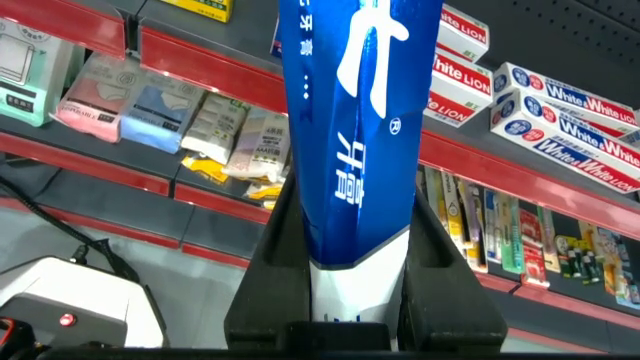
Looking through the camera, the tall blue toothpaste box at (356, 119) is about 6.0cm away.
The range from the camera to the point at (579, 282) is 88.5cm.
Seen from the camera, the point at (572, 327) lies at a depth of 119.3cm.
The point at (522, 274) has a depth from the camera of 83.5cm.
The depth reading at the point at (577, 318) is 121.2cm.
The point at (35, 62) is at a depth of 60.7cm.
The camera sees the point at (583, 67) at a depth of 53.1cm.
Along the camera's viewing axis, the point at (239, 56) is 32.7cm out.
